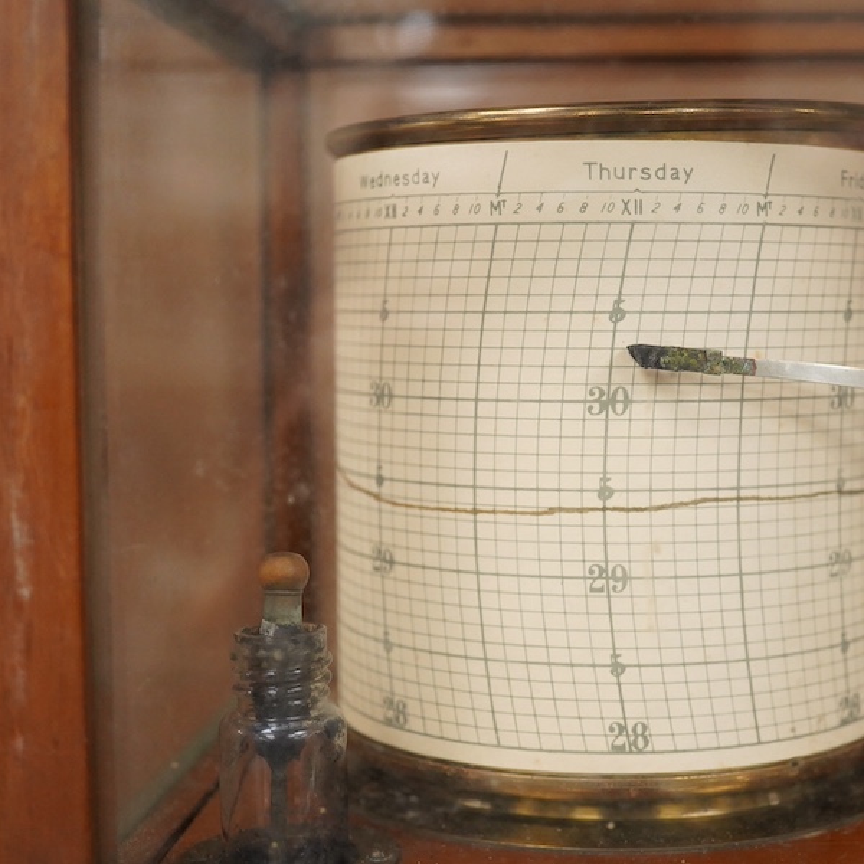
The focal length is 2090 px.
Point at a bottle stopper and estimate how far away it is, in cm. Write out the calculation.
Position in the image: (282, 589)
Edges: (274, 631), (287, 552)
Apparent size = sqrt((287 - 274)**2 + (631 - 552)**2) = 80 px
Actual size ~ 1.2 cm
Distance = focal length * actual size / apparent size = 2090 * 1.2 / 80 = 31.4 cm
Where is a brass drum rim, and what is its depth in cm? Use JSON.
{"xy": [624, 121], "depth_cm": 32.9}
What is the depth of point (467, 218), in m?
0.337
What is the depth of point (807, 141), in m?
0.340
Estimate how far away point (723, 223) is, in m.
0.334
